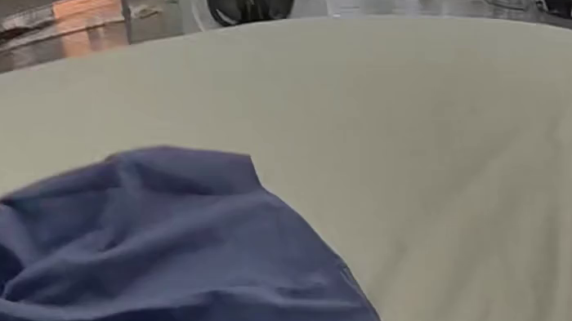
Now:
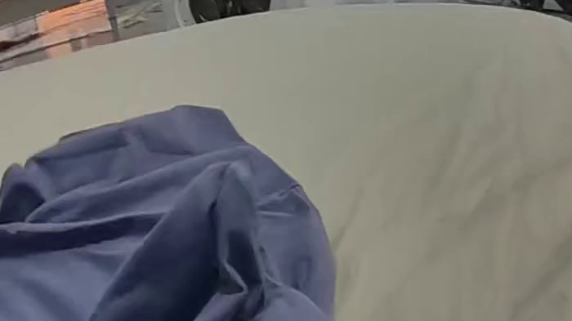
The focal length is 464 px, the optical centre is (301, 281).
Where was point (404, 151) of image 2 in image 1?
[489, 267]
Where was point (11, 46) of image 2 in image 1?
[25, 32]
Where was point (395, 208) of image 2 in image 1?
out of view
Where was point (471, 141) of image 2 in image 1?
[571, 251]
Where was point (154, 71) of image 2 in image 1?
[157, 95]
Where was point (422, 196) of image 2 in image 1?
out of view
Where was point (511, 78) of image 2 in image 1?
out of view
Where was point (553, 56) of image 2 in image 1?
out of view
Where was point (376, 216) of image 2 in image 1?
out of view
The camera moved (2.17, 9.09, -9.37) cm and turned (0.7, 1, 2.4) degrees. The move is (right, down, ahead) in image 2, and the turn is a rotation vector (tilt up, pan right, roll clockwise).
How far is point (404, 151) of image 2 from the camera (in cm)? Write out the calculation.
Match in image 1: (489, 267)
Lens distortion: too large to triangulate
Depth ≈ 34.4 cm
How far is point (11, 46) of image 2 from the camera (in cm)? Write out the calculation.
Match in image 1: (25, 32)
Lens distortion: too large to triangulate
Depth ≈ 488.1 cm
